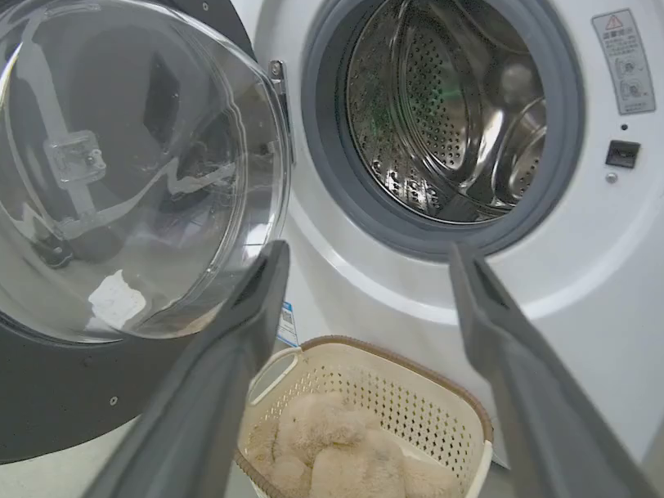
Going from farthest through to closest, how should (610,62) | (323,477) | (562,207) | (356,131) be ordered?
1. (356,131)
2. (323,477)
3. (562,207)
4. (610,62)

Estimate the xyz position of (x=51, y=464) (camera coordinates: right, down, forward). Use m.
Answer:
(-0.444, 0.340, 0.661)

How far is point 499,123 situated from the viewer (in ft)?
2.365

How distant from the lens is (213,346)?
82 mm

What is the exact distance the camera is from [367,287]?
57.9cm

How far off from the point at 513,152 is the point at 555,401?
2.469ft

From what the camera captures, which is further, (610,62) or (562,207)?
(562,207)

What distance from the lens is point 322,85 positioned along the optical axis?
50.7 cm

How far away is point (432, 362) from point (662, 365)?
0.267 m

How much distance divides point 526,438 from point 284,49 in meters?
0.536

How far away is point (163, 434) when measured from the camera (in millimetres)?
66

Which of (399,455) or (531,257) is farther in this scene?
(399,455)

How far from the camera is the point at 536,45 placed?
319 millimetres

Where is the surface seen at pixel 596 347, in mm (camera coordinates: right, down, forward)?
(262, 98, 385)

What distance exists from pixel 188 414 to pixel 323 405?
1.653ft

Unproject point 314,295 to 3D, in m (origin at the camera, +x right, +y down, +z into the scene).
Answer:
(-0.028, 0.075, 0.663)

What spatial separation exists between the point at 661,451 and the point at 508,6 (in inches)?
26.17

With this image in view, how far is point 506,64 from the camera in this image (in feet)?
2.191

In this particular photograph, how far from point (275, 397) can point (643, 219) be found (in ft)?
1.614

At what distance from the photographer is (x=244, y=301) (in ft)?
0.307

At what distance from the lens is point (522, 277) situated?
1.387 feet

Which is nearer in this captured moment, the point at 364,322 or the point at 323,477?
the point at 323,477

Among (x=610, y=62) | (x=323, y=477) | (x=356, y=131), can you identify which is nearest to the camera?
(x=610, y=62)
